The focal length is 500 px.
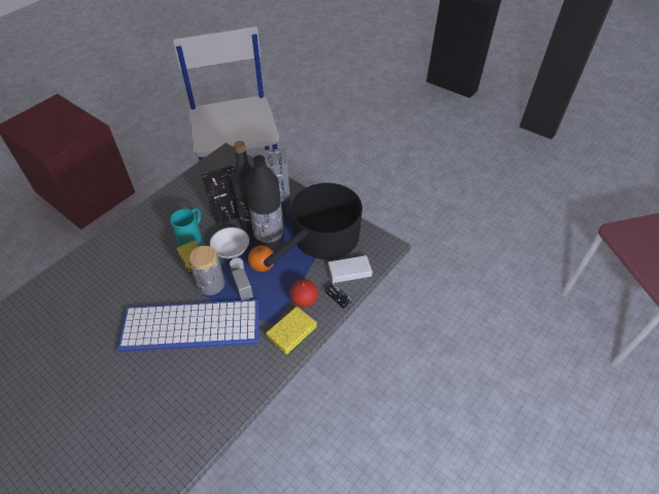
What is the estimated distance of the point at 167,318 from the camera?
1.287 meters

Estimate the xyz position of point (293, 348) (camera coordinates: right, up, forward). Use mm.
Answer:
(-90, -252, 1250)

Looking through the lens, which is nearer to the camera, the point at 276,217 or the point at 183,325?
the point at 183,325

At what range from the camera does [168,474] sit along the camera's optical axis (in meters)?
1.056

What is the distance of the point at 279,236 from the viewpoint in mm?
1432

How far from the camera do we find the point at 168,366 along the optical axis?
1.218 meters

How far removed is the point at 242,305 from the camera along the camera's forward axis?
1317mm

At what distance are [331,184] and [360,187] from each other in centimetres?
150.6

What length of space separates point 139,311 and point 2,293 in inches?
64.99

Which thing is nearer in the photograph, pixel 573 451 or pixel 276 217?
pixel 276 217

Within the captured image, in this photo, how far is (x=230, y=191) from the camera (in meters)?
1.454

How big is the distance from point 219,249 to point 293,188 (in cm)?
33.3

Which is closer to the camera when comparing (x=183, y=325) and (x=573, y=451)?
(x=183, y=325)

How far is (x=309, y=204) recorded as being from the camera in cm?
151.7

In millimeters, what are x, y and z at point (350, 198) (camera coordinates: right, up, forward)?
(60, 143, 1479)

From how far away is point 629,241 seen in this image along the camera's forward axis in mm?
2099

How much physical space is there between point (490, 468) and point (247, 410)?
1234 mm
